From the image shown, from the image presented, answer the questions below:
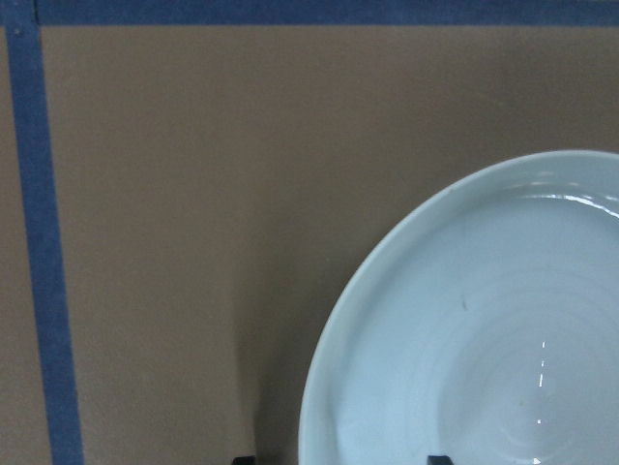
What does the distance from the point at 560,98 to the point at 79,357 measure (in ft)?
0.653

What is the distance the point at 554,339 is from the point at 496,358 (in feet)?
0.079

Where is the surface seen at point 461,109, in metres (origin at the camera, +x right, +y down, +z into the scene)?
(0.057, -0.048, 0.169)

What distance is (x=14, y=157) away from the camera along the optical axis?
0.148 meters

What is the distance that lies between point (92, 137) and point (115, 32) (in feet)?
0.115

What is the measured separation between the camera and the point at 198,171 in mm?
156

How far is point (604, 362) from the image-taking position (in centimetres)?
17.5

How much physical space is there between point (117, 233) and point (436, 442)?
0.449 feet

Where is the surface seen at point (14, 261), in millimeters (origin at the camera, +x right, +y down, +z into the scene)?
(-97, 7, 150)

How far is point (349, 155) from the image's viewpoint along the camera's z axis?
164 millimetres

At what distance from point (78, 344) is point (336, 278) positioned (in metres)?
0.091

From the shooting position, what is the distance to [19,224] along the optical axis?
149 mm

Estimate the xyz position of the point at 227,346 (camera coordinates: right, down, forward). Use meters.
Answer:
(-0.029, 0.037, 0.162)

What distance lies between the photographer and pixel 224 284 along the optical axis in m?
0.160

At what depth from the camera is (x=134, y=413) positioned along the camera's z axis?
0.158m

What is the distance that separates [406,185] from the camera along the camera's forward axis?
0.167 m

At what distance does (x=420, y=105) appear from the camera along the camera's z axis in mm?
166

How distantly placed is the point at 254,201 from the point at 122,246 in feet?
0.155
